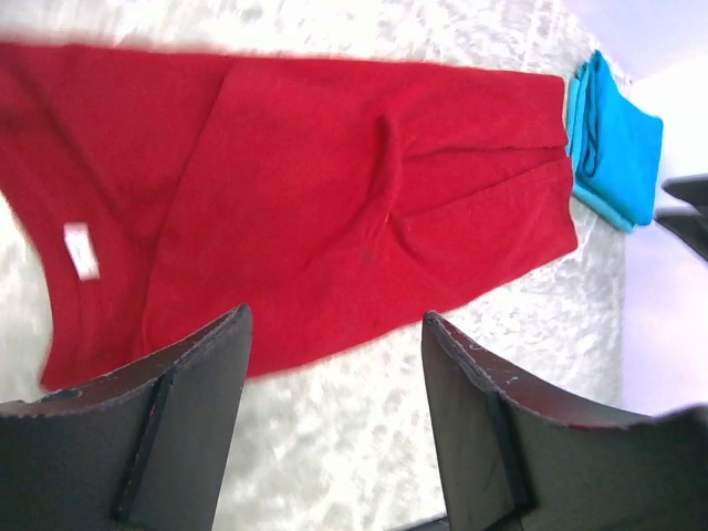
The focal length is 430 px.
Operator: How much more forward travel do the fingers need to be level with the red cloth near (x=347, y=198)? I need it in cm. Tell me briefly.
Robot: 19.5cm more.
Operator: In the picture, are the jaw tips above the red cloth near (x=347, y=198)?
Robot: No.
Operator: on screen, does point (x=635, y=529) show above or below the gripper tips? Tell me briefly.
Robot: Point (x=635, y=529) appears below the gripper tips in the photo.
